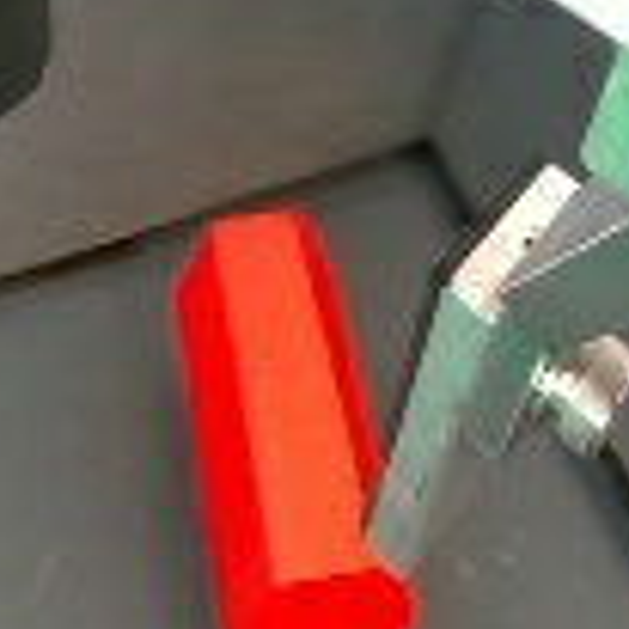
How much farther away does the surface at (161,283) sit than the surface at (229,564)? A rough figure will do. Tell me briefly. I'd say 9 cm.
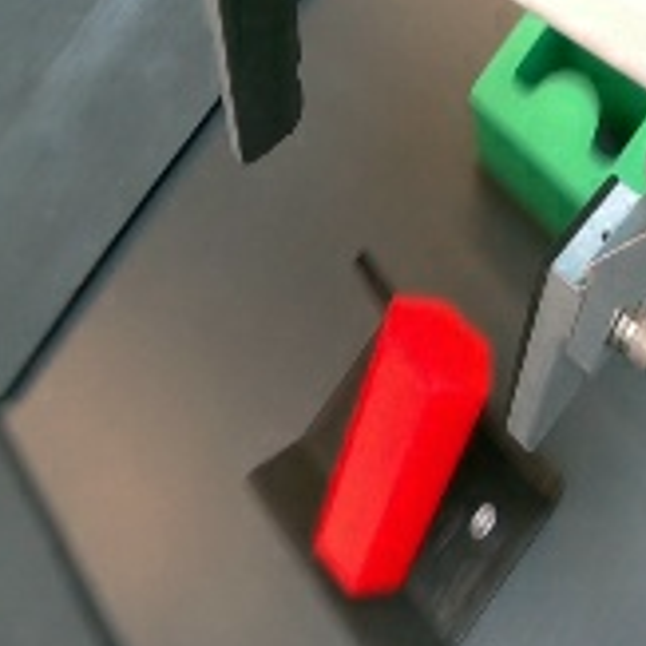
How much farther away does the surface at (172,572) sit than the surface at (433,358)? A rough figure will do. Tell me briefly. I'd say 12 cm.
